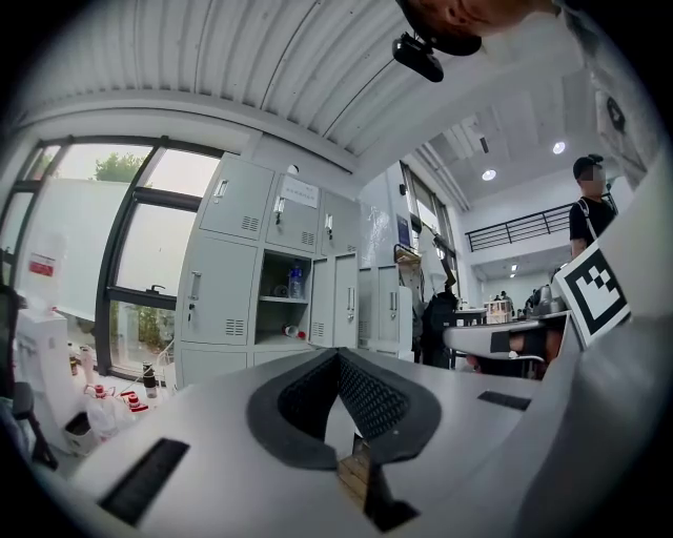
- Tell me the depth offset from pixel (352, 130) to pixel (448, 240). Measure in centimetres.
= 327
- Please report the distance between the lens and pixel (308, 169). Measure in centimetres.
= 146
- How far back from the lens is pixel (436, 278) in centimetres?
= 134
